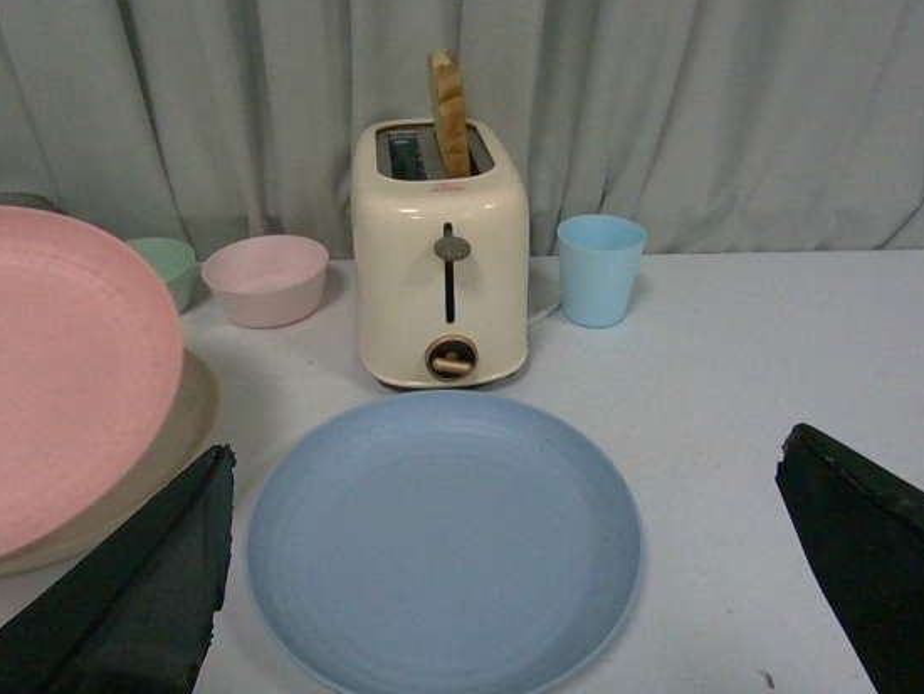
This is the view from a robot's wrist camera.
fingertips past the cream toaster after moving the gripper 400 mm forward? True or false?

True.

Horizontally in the photo, is the path from the cream toaster to the pink plate at <34, 331> to the right or to the left?

Left.

When the pink plate at <34, 331> is moved to the blue plate at <446, 538>, does it go right or left in the photo?

Right.

To reach the blue plate at <446, 538> in this image, which way should the pink plate at <34, 331> go vertically?

Down.

The blue plate at <446, 538> won't move. To reach it, does the cream toaster go up or down in the image?

Down.

Looking at this image, if the gripper moves 600 mm forward, will the fingertips travel beyond the pink plate at <34, 331>? True or false?

True.

